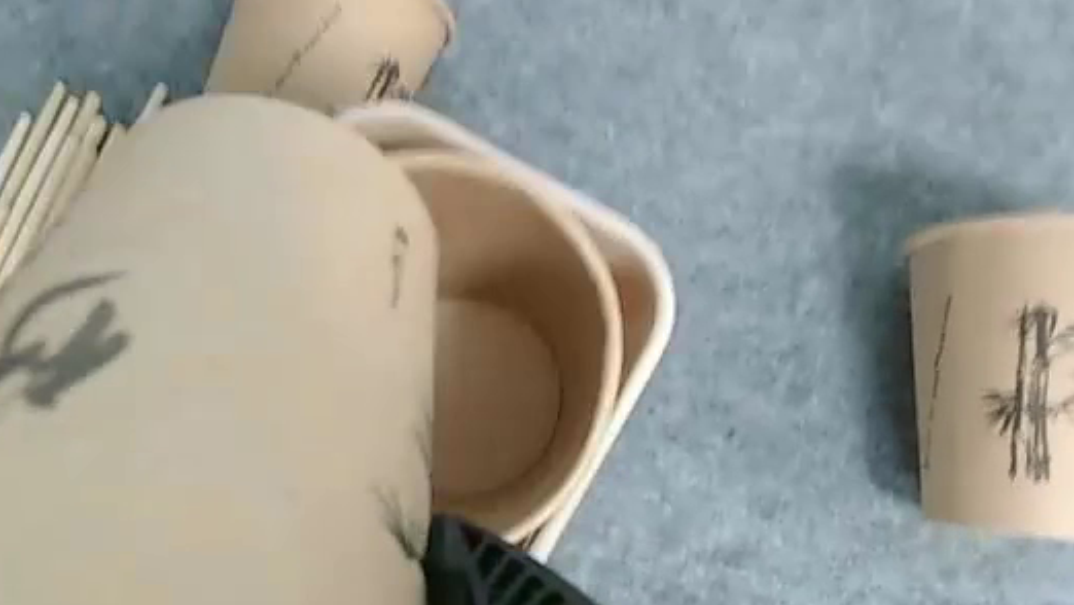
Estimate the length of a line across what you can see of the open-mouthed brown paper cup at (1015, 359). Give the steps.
Real size ≈ 8.8 cm
Endpoints: (1015, 217), (1015, 531)
Apparent size = 531 − 217 = 314 px
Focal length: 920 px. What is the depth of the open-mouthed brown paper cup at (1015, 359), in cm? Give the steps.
Distance from the camera = focal length × real size / apparent size = 920 × 8.8 / 314 = 25.8 cm
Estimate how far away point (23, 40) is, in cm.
35.5
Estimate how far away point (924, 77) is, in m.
0.34
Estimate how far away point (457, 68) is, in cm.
34.6
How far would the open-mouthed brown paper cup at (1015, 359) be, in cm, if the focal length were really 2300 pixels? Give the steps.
Distance from the camera = focal length × real size / apparent size = 2300 × 8.8 / 314 = 64.5 cm
